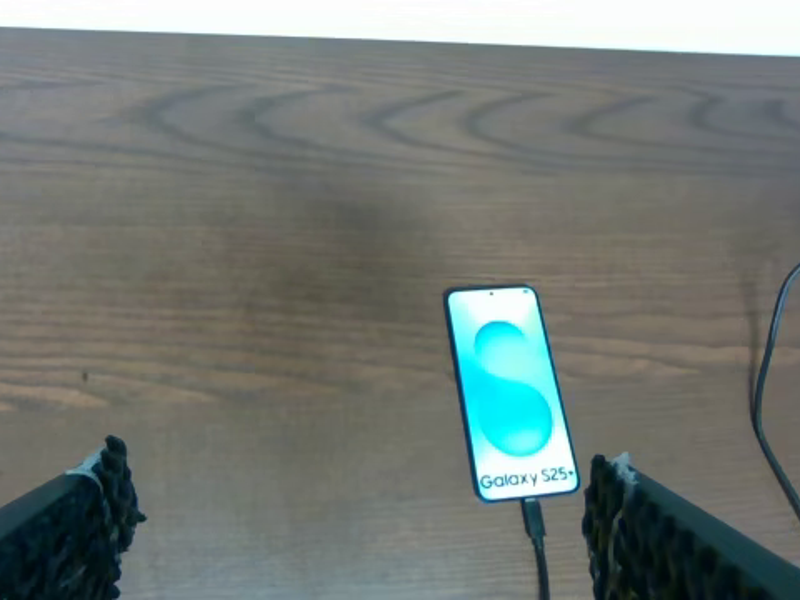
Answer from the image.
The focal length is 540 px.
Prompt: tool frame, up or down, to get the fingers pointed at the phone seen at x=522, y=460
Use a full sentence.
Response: In gripper coordinates, pointing straight at the phone seen at x=522, y=460 requires the gripper to move down.

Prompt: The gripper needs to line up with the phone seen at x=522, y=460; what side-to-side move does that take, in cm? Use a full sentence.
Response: In the left-right direction, the phone is displaced from the claw by 11.0 centimeters to the right.

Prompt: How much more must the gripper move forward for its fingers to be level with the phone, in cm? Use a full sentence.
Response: Counting only the direction the gripper points, the phone is ahead of the jaw tips by 22.0 centimeters.

